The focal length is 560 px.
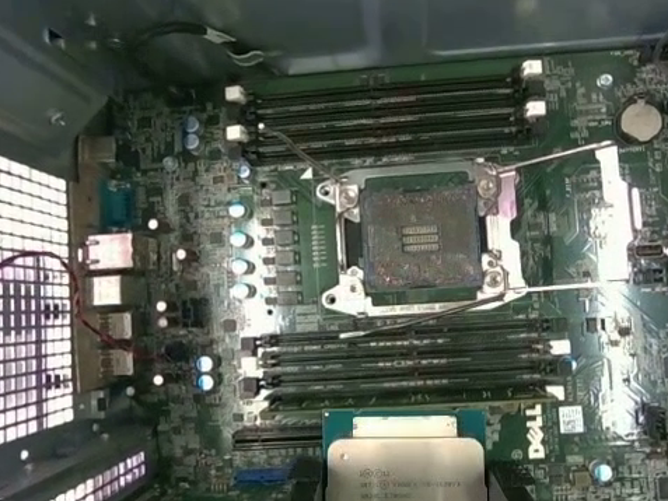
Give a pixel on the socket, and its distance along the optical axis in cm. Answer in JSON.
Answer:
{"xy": [418, 238], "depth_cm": 28.0}

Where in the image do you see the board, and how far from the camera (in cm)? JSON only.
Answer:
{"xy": [663, 347], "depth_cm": 26.1}

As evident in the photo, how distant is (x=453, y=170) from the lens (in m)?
0.282

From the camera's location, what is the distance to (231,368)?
28.8cm

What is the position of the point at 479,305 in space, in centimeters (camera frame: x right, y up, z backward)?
(7.4, -2.8, -27.4)

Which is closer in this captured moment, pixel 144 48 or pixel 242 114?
pixel 144 48

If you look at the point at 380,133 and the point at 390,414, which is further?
the point at 380,133

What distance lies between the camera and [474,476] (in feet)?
0.459

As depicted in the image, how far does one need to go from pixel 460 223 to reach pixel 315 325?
0.296 feet

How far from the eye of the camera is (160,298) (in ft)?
0.978

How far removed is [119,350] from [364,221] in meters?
0.139

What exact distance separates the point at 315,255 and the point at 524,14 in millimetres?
151

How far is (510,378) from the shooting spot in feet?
0.872

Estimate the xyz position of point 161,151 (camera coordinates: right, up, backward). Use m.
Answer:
(-0.092, 0.053, -0.307)

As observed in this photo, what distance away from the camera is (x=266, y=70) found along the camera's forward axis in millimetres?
298

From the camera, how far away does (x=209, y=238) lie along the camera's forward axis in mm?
297

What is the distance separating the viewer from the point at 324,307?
0.286 meters

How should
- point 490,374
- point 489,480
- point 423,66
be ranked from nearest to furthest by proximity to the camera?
1. point 489,480
2. point 490,374
3. point 423,66

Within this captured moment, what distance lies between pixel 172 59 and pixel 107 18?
0.039m
